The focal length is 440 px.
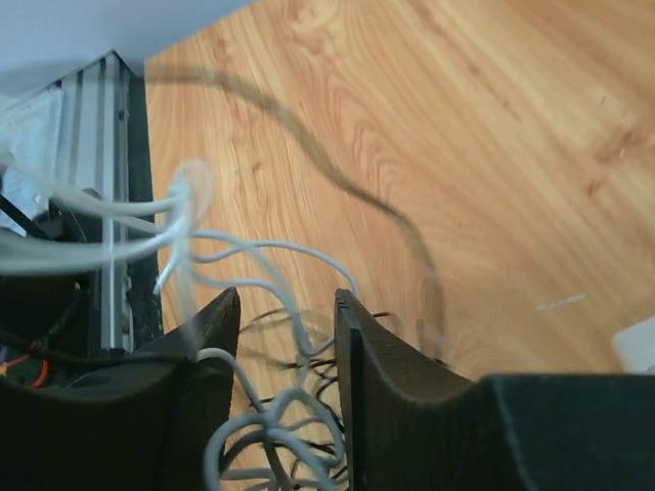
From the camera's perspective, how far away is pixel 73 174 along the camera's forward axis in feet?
1.275

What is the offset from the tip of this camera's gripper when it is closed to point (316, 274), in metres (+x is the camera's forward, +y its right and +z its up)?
(0.110, 0.007, 0.002)

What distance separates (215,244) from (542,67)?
238mm

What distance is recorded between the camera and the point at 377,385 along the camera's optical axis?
71 millimetres

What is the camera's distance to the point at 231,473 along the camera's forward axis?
21.5 cm

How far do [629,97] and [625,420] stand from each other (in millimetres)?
278

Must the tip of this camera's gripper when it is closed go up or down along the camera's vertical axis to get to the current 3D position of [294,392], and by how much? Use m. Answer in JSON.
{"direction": "down", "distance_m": 0.056}

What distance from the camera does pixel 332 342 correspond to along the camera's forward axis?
0.769 feet

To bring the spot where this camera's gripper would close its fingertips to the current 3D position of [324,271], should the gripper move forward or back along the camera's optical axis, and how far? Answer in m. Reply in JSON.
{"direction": "forward", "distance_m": 0.109}

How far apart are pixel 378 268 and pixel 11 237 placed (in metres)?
0.229

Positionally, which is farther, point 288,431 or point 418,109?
point 418,109

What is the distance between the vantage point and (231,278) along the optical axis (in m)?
0.277

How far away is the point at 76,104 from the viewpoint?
1.474 feet

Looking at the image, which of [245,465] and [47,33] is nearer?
[245,465]

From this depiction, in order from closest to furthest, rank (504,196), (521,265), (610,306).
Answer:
(610,306) → (521,265) → (504,196)

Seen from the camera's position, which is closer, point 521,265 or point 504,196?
point 521,265

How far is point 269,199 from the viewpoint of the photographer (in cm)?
29.8

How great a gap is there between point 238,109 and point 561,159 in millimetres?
238

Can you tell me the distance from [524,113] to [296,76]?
0.177 m

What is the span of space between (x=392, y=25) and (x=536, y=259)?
0.734 feet

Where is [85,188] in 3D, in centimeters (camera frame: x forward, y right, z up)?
(36.9, -21.0, 4.9)

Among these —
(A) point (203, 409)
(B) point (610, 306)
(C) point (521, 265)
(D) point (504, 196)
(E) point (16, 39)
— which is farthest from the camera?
(E) point (16, 39)

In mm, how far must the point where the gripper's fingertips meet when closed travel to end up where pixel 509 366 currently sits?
116

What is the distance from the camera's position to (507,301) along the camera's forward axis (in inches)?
8.57

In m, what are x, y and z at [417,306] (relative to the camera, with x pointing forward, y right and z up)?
(0.231, 0.046, -0.031)

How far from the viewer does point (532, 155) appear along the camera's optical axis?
0.825ft

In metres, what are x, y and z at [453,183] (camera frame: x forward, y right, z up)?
(0.259, 0.073, 0.036)
